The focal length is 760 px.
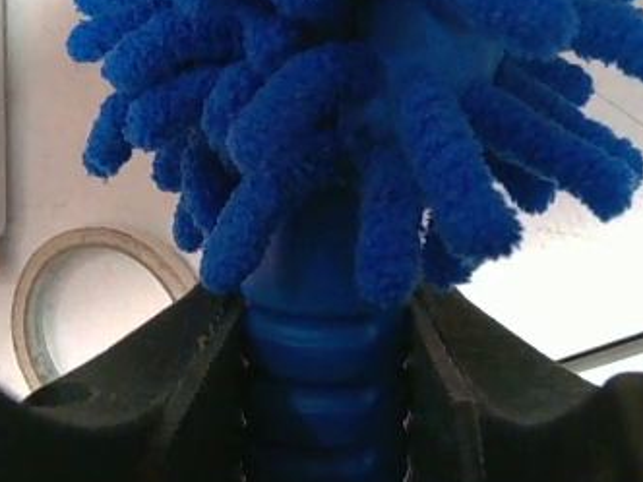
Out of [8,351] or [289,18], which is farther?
[8,351]

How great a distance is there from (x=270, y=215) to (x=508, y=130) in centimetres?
3.2

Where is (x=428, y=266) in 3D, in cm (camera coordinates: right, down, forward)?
(1.5, 0.3, 11.0)

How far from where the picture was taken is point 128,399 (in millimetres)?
77

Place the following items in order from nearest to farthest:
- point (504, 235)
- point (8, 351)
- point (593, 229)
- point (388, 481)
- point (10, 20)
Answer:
1. point (504, 235)
2. point (388, 481)
3. point (593, 229)
4. point (10, 20)
5. point (8, 351)

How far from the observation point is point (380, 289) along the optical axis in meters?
0.095

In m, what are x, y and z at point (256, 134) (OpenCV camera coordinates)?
(-0.008, -0.013, 0.092)

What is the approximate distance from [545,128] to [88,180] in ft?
0.805

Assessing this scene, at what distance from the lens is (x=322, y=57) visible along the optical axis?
0.092 metres

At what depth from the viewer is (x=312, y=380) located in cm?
10.9

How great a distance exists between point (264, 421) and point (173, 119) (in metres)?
0.045

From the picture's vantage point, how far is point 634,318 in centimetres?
24.8

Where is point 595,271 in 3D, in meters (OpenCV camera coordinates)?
(0.089, 0.010, 0.248)

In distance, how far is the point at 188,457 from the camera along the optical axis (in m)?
0.073

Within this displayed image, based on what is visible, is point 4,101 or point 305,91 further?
point 4,101

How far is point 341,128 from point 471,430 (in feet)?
0.145

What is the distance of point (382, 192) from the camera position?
3.75 inches

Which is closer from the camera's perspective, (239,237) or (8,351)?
(239,237)

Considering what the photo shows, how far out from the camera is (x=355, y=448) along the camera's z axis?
0.365ft

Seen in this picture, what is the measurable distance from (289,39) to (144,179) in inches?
8.42

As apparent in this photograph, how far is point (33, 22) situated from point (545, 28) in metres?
0.270

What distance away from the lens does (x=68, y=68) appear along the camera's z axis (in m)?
0.300

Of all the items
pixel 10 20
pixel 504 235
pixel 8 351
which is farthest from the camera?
pixel 8 351
